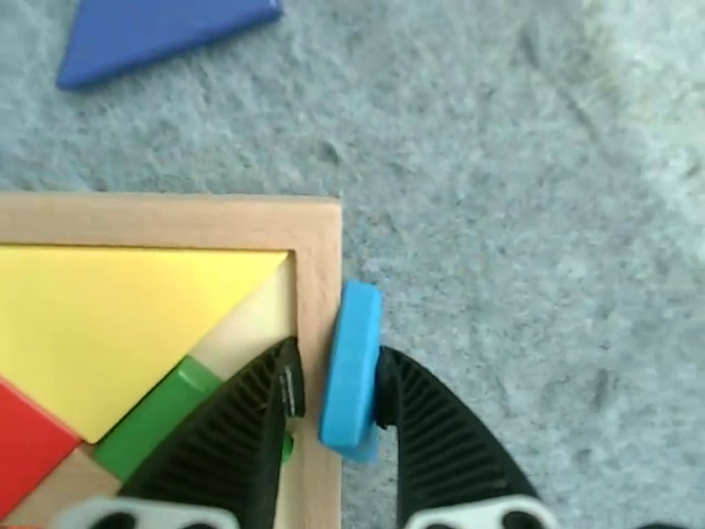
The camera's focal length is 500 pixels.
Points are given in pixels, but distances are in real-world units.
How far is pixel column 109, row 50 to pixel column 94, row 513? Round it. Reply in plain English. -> It comes to 8 cm.
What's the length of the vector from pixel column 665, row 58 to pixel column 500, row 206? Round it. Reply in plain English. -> My estimate is 5 cm.
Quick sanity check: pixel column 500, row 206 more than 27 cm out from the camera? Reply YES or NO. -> NO.
